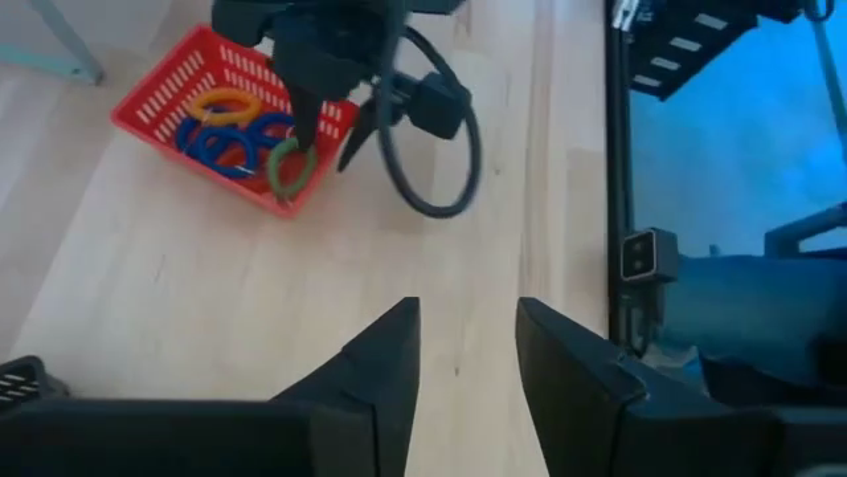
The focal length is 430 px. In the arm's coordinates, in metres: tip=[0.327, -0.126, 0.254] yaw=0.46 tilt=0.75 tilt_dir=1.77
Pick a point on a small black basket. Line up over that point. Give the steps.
Small black basket: at (28, 384)
Spot straight below the gripper: (366, 380)
Offset right in the picture ≈ -0.212 m
Offset up in the picture ≈ -0.008 m
Picture right, in the arm's axes = (cos(yaw), sin(yaw)) = (cos(0.46), sin(0.46)) = (0.896, 0.444)
Picture up, in the arm's axes = (-sin(yaw), cos(yaw)) = (-0.444, 0.896)
Move = offset right × picture right + offset up × picture up = -0.212 × (0.896, 0.444) + (-0.008) × (-0.444, 0.896) = (-0.186, -0.101) m
New position = tip + move = (0.327, -0.126) + (-0.186, -0.101) = (0.141, -0.227) m
Distance to move = √((-0.186)² + (-0.101)²) = 0.212 m
Already lined up (within 0.02 m)? 0.212 ≥ 0.02, so no
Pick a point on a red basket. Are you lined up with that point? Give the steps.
Red basket: at (207, 64)
Spot straight below the gripper: (366, 380)
Offset right in the picture ≈ -0.156 m
Offset up in the picture ≈ 0.258 m
Picture right, in the arm's axes = (cos(yaw), sin(yaw)) = (cos(0.46), sin(0.46)) = (0.896, 0.444)
Picture up, in the arm's axes = (-sin(yaw), cos(yaw)) = (-0.444, 0.896)
Move = offset right × picture right + offset up × picture up = -0.156 × (0.896, 0.444) + 0.258 × (-0.444, 0.896) = (-0.254, 0.162) m
New position = tip + move = (0.327, -0.126) + (-0.254, 0.162) = (0.073, 0.036) m
Distance to move = √((-0.254)² + 0.162²) = 0.301 m
Lined up (within 0.02 m)? 0.301 ≥ 0.02, so no
